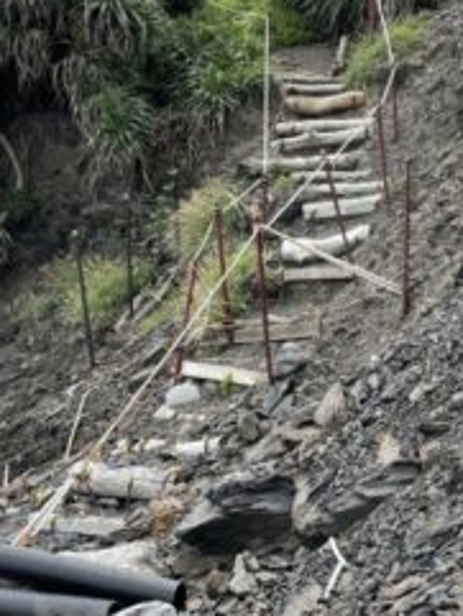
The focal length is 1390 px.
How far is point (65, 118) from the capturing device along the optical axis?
12.2 m

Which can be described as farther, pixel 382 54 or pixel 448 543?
pixel 382 54

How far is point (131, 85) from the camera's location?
38.5ft

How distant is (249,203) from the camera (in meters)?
10.1

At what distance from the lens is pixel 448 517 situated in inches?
183

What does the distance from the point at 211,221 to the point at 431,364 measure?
4.31 meters

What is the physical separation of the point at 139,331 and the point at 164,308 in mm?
269

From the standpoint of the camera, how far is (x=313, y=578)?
4.96 metres

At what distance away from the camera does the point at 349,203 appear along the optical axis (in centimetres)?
946

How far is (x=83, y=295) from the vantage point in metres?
9.66

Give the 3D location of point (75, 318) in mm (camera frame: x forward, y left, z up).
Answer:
(10504, 1178, -77)

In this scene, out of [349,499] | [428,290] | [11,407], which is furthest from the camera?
[11,407]

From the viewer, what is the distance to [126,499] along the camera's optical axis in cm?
706

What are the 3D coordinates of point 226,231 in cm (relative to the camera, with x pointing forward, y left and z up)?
(997, 4, 55)

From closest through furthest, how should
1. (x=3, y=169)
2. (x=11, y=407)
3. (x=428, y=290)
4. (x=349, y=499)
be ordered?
(x=349, y=499) < (x=428, y=290) < (x=11, y=407) < (x=3, y=169)

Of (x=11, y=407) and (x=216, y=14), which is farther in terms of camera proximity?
(x=216, y=14)

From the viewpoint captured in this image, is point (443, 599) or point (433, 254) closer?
point (443, 599)

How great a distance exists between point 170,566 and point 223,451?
1.25 meters

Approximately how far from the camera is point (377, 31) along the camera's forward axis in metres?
11.6

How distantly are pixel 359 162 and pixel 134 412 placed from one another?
286 cm

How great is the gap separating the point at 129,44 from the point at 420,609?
8.39 m

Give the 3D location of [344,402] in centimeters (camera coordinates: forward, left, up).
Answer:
(621, -49, -41)

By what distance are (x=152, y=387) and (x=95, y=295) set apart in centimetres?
210
